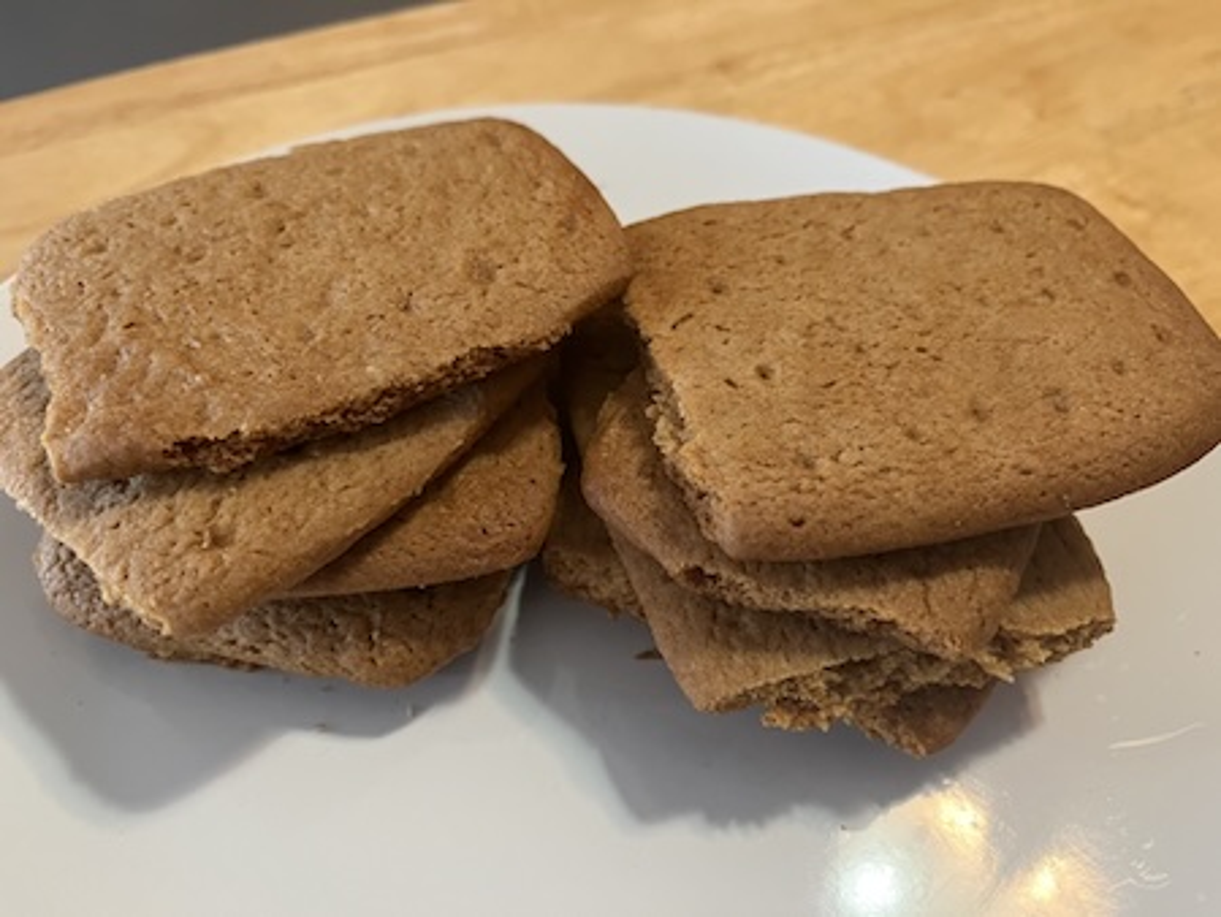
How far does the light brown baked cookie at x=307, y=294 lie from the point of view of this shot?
276 mm.

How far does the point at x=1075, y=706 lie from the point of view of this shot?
287 mm.

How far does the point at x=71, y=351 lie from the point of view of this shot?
269 mm.

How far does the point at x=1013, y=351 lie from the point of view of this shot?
277 mm.

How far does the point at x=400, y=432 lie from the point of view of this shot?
274 mm.

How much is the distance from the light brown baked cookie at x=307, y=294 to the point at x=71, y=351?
Just about 32 mm.

